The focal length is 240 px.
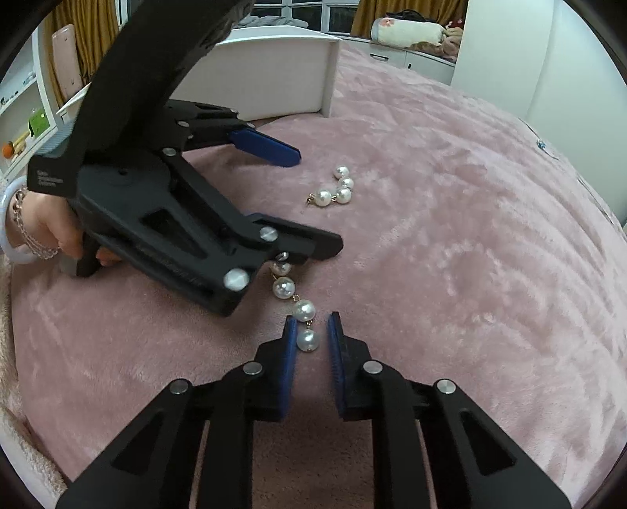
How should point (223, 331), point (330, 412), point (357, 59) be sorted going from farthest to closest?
1. point (357, 59)
2. point (223, 331)
3. point (330, 412)

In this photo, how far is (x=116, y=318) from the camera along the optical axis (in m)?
0.110

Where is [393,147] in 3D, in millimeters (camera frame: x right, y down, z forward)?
(77, -109, 206)

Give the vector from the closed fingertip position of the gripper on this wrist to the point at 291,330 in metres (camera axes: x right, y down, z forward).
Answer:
(-0.011, -0.005, -0.023)

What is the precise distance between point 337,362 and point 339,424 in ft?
0.114

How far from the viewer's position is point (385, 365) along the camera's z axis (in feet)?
0.258

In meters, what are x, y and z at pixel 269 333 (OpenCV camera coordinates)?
(-0.022, 0.036, 0.114)

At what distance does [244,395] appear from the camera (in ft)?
0.210

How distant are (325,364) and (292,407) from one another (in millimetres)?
26

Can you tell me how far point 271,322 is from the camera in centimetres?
11.7

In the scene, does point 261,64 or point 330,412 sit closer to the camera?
point 330,412

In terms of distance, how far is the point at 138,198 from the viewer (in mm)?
65

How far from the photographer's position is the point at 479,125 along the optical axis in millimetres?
271

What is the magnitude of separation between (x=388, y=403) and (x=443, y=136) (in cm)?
29.7

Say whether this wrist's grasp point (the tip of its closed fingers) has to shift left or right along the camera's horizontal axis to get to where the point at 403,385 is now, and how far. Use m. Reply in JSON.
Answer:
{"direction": "right", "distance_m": 0.028}

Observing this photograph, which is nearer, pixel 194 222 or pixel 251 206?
pixel 194 222

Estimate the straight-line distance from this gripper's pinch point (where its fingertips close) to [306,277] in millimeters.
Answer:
28

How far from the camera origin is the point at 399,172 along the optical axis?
184 mm

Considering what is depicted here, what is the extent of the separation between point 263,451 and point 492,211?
23.5 centimetres

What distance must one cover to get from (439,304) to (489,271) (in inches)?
2.06

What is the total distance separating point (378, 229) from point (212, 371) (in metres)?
0.127

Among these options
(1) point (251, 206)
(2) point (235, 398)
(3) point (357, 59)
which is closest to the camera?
(2) point (235, 398)

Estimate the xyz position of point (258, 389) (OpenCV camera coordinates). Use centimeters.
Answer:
(-1.8, 4.2, 7.0)

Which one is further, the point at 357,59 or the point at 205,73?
the point at 357,59

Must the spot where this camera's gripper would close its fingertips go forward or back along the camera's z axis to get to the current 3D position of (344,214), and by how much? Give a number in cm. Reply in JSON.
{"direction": "forward", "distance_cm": 2.6}

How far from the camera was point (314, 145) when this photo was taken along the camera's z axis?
19.8cm

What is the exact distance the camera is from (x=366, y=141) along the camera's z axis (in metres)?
0.208
